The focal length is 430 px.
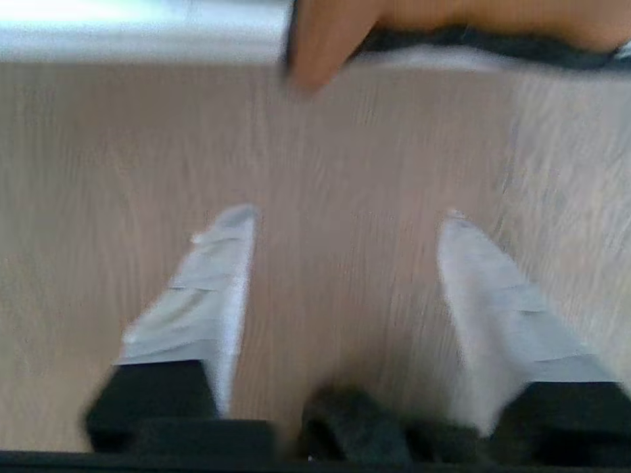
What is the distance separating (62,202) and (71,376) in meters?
0.148

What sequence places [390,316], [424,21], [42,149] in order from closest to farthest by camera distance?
[424,21] → [42,149] → [390,316]

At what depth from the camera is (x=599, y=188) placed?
0.612 meters

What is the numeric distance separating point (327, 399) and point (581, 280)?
469 mm

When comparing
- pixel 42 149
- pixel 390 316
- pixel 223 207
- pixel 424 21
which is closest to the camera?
pixel 424 21

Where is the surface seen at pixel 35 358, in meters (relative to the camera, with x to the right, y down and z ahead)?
(-0.218, 0.095, 0.326)

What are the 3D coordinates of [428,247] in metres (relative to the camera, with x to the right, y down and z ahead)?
(0.129, 0.013, 0.488)

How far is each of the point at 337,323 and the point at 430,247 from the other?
0.137m

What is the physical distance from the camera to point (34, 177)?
0.287m

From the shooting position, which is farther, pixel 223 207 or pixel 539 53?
pixel 223 207

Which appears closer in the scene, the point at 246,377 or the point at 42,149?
the point at 42,149

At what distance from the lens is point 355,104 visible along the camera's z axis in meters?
0.385

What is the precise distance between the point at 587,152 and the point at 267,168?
455mm

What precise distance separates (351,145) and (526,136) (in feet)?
0.794

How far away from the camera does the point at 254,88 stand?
33.8cm

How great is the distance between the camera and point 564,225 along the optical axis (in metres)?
0.602

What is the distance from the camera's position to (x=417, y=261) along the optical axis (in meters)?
0.489

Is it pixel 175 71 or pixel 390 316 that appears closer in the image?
pixel 175 71

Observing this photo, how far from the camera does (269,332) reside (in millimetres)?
424

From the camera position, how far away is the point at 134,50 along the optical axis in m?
0.236

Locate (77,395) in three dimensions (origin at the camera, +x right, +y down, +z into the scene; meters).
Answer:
(-0.201, 0.134, 0.351)

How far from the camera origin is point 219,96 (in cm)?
32.7

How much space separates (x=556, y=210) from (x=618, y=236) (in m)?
0.200
